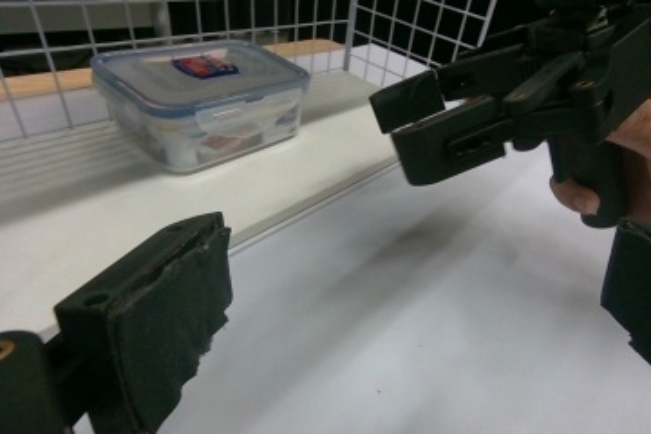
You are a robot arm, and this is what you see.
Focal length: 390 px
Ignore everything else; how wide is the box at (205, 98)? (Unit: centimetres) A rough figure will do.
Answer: Around 12 centimetres
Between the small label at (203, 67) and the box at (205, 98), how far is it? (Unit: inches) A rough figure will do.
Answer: Around 2 inches
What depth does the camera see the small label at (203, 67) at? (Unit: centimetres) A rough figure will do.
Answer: Around 27 centimetres
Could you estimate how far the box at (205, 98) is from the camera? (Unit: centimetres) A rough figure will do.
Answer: Around 24 centimetres
